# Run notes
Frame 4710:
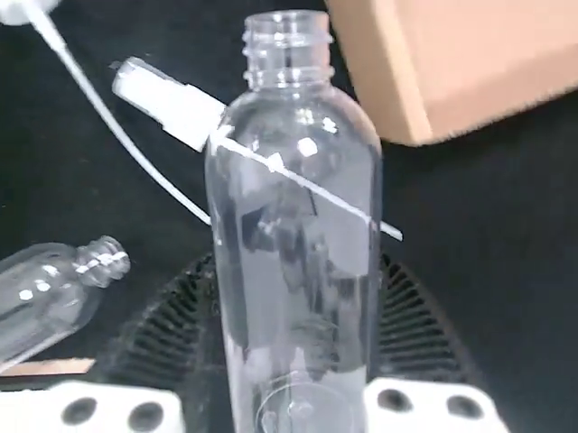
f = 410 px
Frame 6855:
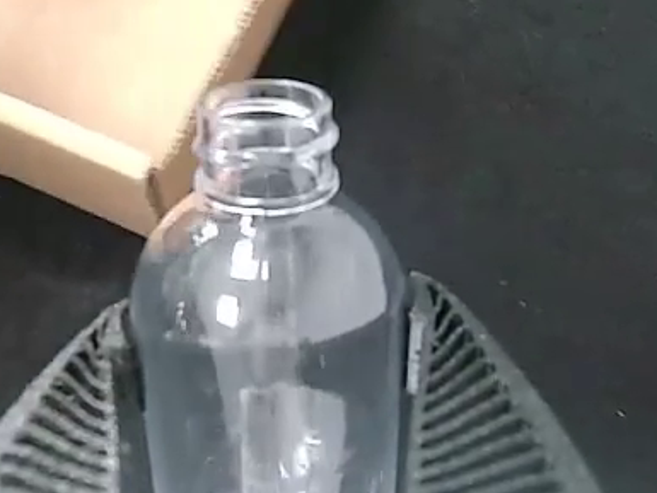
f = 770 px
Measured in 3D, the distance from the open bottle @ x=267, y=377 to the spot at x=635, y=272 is 15.6 cm.
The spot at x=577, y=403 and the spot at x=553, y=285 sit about 3.4 cm from each other.
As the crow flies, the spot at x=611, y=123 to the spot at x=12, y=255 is 18.5 cm.
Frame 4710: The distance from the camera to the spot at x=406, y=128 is 14.5 cm.
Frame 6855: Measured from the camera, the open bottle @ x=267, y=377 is 11.3 cm away.
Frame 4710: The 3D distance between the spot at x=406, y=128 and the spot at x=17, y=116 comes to 16.1 cm.
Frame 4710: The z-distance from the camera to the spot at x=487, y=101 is 17.5 cm.
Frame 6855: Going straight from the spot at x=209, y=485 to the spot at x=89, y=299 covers 11.0 cm.
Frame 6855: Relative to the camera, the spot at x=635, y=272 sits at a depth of 23.2 cm.
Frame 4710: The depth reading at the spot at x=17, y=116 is 17.6 cm.
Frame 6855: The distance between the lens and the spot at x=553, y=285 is 22.9 cm.
